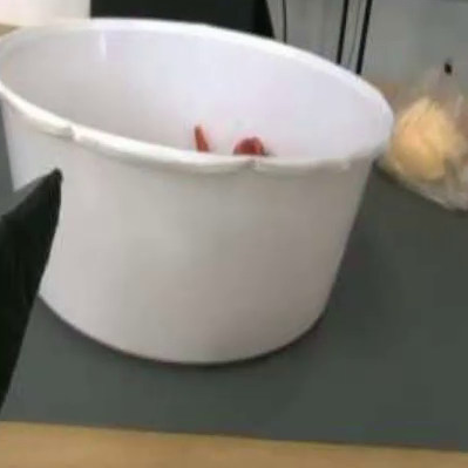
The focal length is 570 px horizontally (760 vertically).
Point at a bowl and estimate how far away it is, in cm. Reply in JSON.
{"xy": [185, 182], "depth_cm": 24.7}
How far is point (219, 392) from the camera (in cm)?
28.7
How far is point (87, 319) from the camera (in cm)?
29.3
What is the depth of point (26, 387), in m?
0.27
